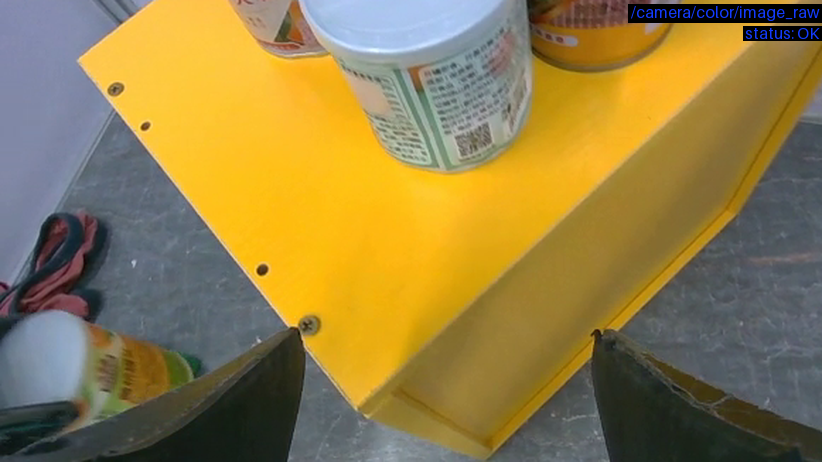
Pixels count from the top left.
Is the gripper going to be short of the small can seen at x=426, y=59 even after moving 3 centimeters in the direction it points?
yes

